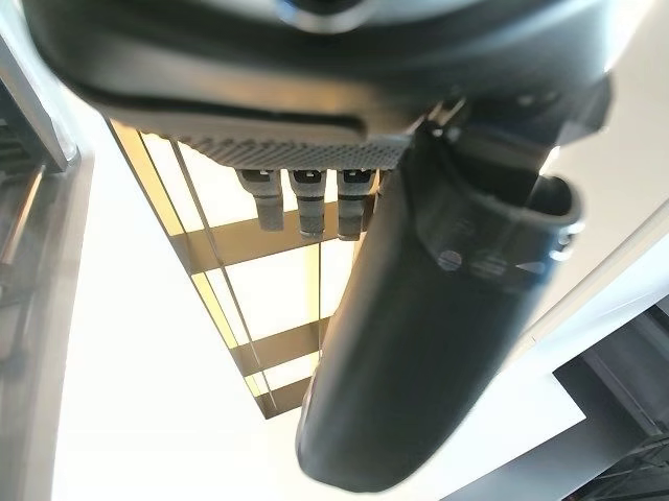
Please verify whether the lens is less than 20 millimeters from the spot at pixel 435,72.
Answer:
no
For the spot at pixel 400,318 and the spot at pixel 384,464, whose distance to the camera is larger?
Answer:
the spot at pixel 384,464
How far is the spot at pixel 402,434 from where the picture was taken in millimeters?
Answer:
79 millimeters
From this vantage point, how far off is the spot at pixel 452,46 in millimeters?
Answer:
45 millimeters
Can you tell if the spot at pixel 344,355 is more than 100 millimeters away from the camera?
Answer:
no
